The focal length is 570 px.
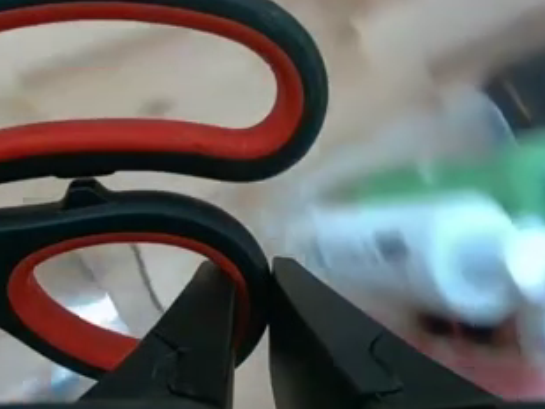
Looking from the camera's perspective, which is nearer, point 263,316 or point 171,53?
point 263,316

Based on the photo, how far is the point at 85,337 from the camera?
10.4 cm

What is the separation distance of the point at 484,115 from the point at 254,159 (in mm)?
394

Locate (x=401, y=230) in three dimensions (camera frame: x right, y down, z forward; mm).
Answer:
(65, 13, 304)

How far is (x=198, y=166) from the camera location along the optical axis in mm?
99

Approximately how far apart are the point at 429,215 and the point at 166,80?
0.564 ft

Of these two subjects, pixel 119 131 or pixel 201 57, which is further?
pixel 201 57

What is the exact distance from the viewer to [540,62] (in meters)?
0.48

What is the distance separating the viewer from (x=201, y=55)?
357 millimetres

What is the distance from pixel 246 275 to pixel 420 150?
13.74 inches

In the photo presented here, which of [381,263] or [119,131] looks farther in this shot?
[381,263]

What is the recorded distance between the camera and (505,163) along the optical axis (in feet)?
1.06

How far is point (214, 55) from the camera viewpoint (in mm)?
361

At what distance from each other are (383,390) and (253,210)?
30.6cm

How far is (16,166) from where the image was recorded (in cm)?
9.2

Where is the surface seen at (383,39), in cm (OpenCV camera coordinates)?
(7.8, -11.9, 41.8)

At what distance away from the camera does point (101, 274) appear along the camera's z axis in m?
0.32

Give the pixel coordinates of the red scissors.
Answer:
[34, 124]
